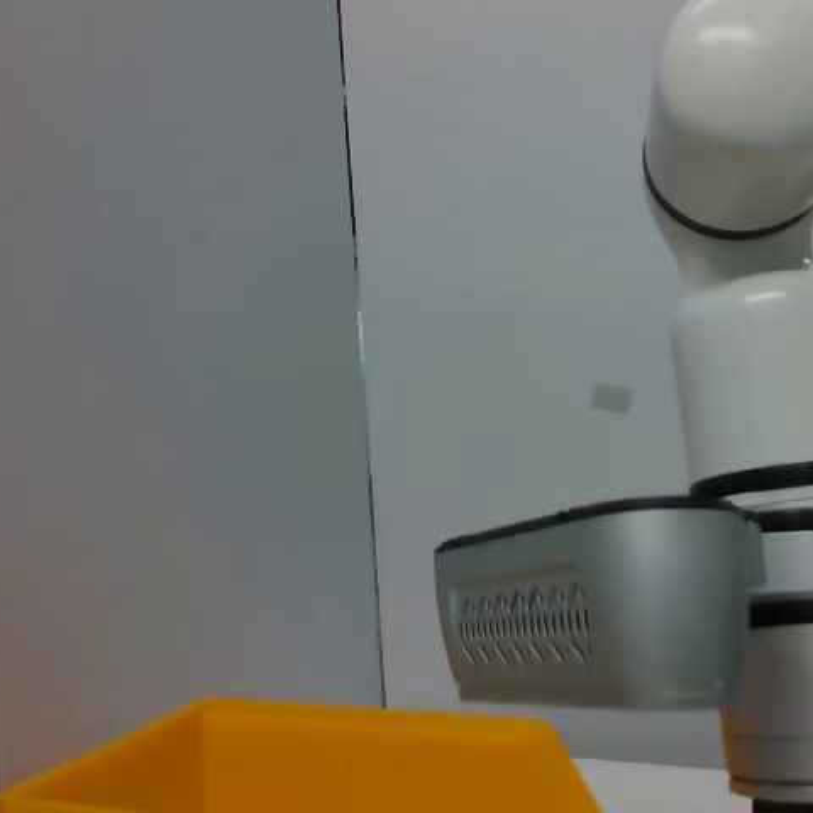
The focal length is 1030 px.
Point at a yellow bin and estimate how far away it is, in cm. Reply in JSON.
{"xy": [224, 754], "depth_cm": 51.4}
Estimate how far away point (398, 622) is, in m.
0.861
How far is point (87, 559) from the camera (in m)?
0.544
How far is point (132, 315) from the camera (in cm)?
59.7
